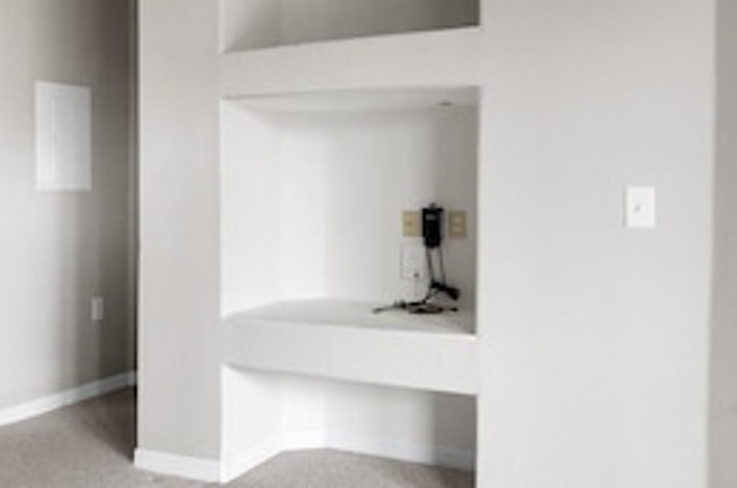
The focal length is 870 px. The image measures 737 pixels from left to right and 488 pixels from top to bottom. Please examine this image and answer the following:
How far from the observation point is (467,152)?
3533 mm

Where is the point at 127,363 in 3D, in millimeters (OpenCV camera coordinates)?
(-1401, 683, 4959)

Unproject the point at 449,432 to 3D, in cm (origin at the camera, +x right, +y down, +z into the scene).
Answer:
(32, 77, 366)

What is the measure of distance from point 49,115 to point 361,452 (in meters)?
2.28

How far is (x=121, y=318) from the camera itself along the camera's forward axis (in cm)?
491

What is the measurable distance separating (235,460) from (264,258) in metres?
0.81

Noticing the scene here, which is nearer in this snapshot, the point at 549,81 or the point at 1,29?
the point at 549,81

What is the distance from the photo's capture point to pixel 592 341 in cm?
272

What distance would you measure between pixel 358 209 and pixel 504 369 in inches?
46.2

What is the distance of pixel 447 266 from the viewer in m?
3.64

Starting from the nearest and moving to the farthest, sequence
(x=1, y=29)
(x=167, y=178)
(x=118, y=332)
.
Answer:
1. (x=167, y=178)
2. (x=1, y=29)
3. (x=118, y=332)

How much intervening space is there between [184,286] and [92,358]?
157cm

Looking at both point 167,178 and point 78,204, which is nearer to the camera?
point 167,178

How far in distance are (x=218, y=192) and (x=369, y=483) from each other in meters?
1.27

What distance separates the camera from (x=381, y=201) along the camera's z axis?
12.2ft

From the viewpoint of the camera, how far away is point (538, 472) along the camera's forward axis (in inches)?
112

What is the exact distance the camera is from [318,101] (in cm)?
329

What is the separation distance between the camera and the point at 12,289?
4158mm

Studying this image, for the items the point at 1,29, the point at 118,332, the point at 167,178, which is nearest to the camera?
the point at 167,178

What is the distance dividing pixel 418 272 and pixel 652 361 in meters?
1.24

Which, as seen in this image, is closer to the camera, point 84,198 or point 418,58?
point 418,58

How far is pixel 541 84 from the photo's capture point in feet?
8.89

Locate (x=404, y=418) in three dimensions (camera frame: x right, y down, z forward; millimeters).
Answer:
(140, 730, 3756)
